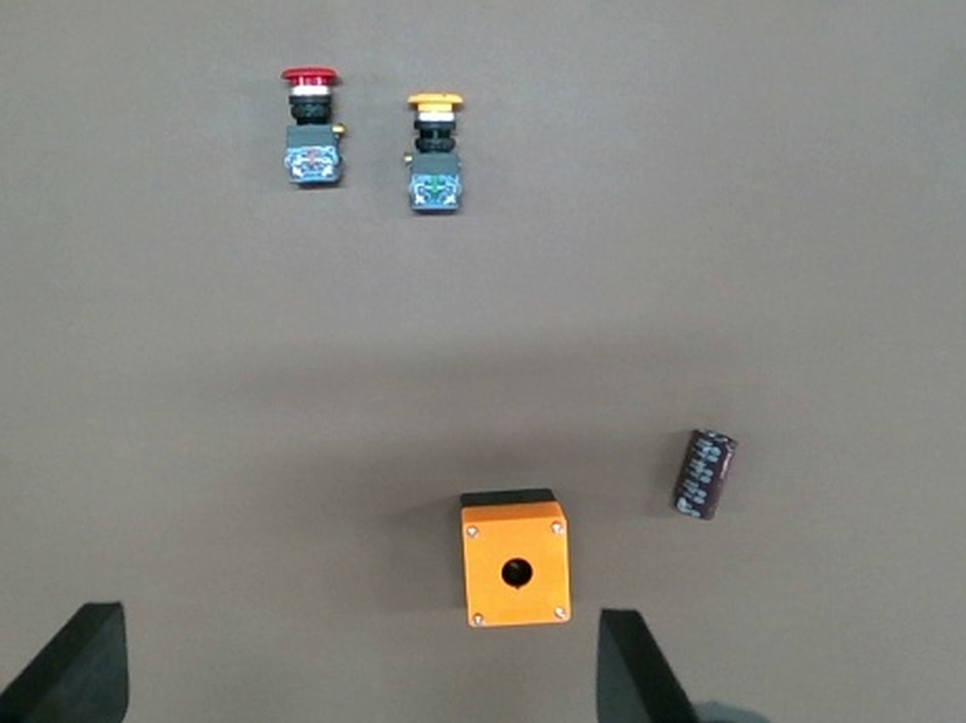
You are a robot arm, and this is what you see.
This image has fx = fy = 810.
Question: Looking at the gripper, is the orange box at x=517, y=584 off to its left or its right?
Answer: Easy: right.

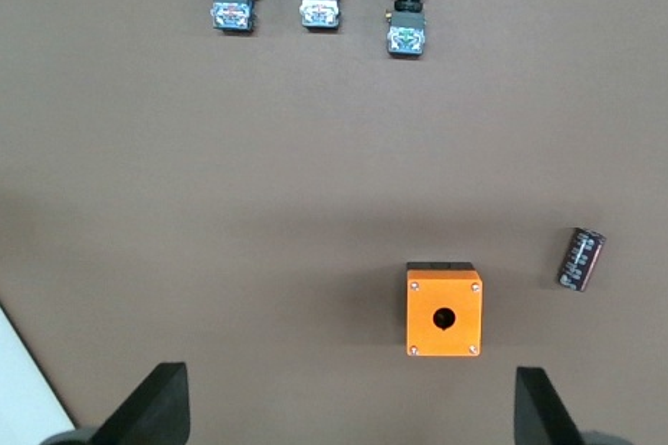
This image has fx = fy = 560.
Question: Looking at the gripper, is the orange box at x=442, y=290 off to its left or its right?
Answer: Easy: right.

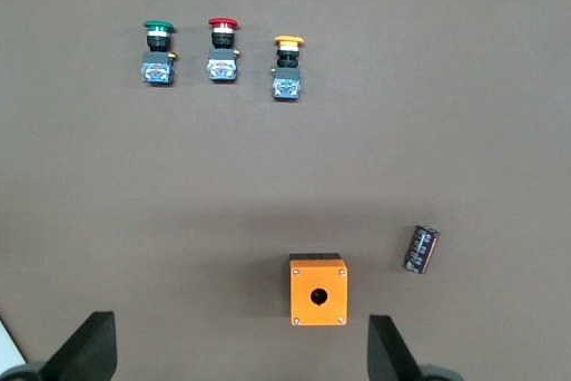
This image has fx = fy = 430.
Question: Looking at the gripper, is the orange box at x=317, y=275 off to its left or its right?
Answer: Easy: right.

